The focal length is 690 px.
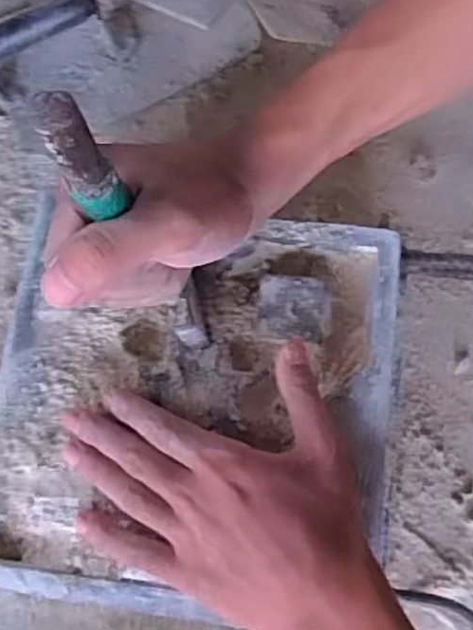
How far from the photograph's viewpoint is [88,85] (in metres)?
0.59

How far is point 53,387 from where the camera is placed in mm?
413

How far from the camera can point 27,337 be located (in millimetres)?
420

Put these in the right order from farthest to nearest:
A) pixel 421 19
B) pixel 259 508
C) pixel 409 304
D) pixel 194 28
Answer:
pixel 194 28, pixel 409 304, pixel 259 508, pixel 421 19

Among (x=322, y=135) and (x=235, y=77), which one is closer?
(x=322, y=135)

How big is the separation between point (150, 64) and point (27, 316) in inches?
10.91

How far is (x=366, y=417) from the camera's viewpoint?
39.4 cm

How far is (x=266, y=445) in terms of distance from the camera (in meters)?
0.41

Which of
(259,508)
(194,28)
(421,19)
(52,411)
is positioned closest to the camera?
(421,19)

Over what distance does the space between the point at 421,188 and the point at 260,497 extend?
1.024ft

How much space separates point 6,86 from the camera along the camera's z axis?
1.915ft

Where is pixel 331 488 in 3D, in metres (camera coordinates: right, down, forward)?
(0.049, 0.088, 0.362)

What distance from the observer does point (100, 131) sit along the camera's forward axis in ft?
1.90

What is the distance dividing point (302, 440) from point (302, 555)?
0.191 ft

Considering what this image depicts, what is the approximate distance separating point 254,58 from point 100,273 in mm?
393

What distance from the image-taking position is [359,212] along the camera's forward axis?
557 mm

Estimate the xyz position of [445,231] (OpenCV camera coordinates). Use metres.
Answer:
(0.167, -0.067, 0.549)

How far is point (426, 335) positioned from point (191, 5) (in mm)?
346

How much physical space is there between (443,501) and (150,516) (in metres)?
0.24

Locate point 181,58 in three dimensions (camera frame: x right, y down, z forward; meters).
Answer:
(-0.048, -0.223, 0.586)

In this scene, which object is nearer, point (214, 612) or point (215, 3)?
point (214, 612)

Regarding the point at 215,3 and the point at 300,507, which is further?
the point at 215,3

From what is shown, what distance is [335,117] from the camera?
0.30 metres
